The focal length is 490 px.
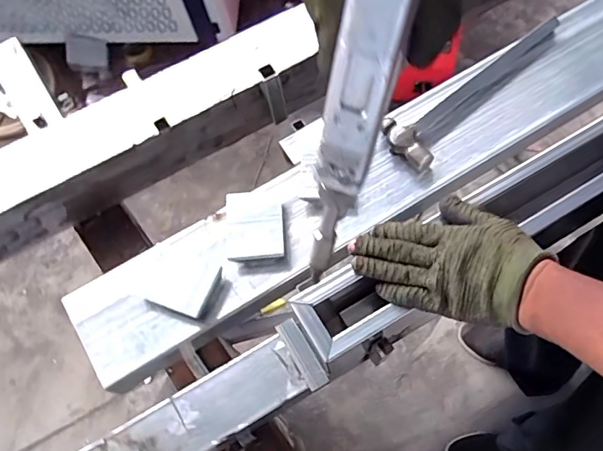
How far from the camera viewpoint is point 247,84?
2.525 feet

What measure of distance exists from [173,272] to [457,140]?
45.6 cm

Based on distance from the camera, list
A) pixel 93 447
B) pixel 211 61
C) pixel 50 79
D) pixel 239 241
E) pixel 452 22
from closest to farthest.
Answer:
pixel 452 22 < pixel 93 447 < pixel 239 241 < pixel 211 61 < pixel 50 79

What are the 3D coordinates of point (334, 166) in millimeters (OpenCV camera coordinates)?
(23, -36, 322)

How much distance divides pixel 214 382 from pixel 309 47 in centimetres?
51.7

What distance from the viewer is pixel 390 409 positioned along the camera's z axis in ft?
4.079

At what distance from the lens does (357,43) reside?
273mm

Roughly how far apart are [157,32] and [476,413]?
149.6cm

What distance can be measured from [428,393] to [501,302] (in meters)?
0.900

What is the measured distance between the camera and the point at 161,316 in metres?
0.655

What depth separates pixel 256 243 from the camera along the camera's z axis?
68.4cm

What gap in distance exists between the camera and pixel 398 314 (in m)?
0.501

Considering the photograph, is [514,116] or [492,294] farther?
[514,116]

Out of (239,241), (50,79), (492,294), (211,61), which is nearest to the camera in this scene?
(492,294)

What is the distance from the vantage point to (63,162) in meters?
0.740

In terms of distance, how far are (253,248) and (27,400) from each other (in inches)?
41.24

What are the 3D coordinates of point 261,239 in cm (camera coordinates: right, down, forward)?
(-5.3, 2.4, 68.6)

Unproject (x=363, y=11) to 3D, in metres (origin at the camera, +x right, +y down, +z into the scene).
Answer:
(0.033, -0.107, 0.263)

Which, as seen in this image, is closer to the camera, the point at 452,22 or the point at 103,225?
the point at 452,22

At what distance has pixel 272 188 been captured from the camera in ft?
2.361

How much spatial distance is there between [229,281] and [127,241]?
8.64 inches

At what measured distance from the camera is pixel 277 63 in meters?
0.778
